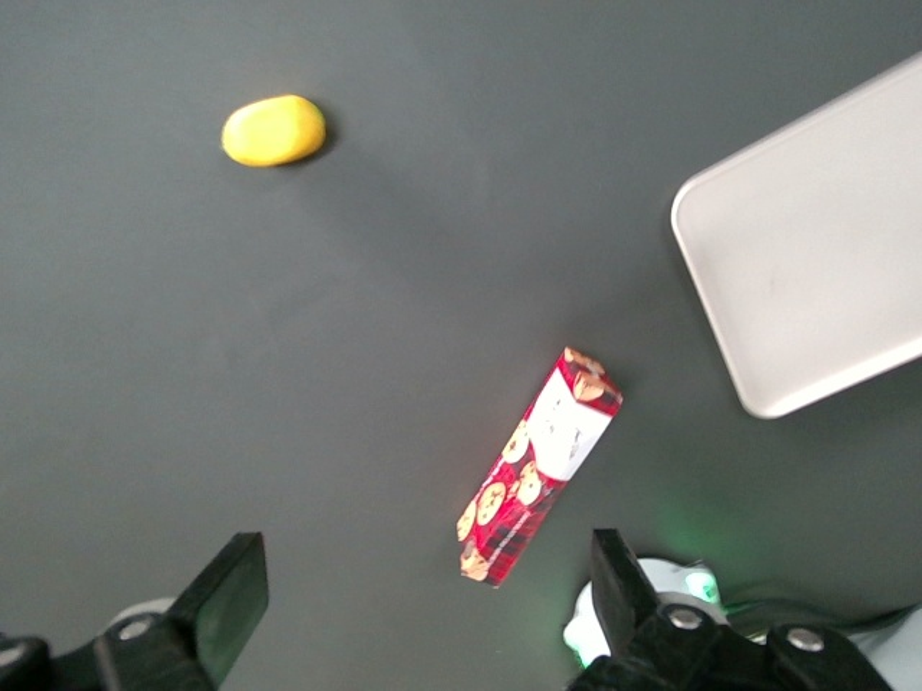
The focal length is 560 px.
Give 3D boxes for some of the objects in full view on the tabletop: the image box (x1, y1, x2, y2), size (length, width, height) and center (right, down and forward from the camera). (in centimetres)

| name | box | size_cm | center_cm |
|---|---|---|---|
| yellow lemon | [222, 95, 326, 167] | [7.7, 4.9, 4.3] | [-15.1, -17.6, 46.3] |
| red cookie box | [457, 347, 622, 587] | [24.0, 5.0, 9.1] | [6.9, 11.6, 55.2] |

